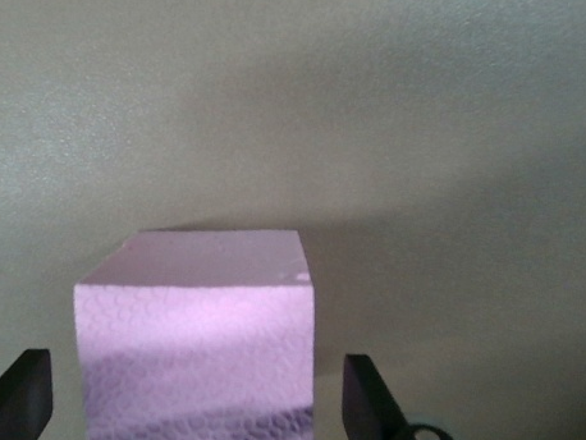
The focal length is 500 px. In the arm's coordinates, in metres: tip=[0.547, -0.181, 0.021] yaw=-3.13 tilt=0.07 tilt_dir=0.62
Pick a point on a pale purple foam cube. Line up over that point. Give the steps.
Pale purple foam cube: pixel (195, 320)
Where the gripper would land: (198, 379)
Error right in the picture: about 0.005 m
Error up in the picture: about 0.036 m
Picture right, in the arm's axes = (cos(yaw), sin(yaw)) = (cos(-3.13), sin(-3.13)) = (-1.000, -0.012)
Picture up, in the arm's axes = (-sin(yaw), cos(yaw)) = (0.012, -1.000)
Move = error right * picture right + error up * picture up = 0.005 * (-1.000, -0.012) + 0.036 * (0.012, -1.000) = (-0.005, -0.036) m
New position = tip + move = (0.547, -0.181) + (-0.005, -0.036) = (0.542, -0.217) m
Distance to move = sqrt((-0.005)^2 + (-0.036)^2) = 0.036 m
Lined up before the move (within 0.02 m)? 0.036 >= 0.02, so no
